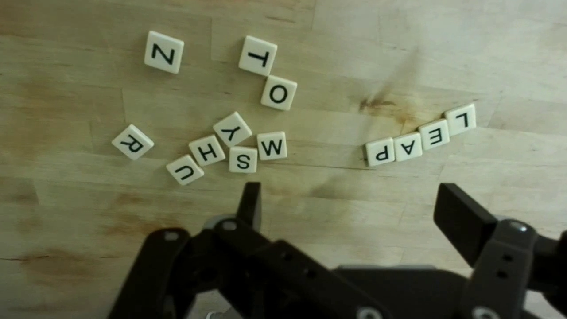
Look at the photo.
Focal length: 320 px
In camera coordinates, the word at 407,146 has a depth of 8.8 inches.
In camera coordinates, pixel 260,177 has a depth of 9.2 inches.
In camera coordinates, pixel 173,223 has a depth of 9.7 inches.
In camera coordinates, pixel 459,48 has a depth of 7.8 inches.
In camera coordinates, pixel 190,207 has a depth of 9.5 inches.
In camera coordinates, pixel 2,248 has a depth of 9.7 inches.
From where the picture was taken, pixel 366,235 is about 10.6 inches away.
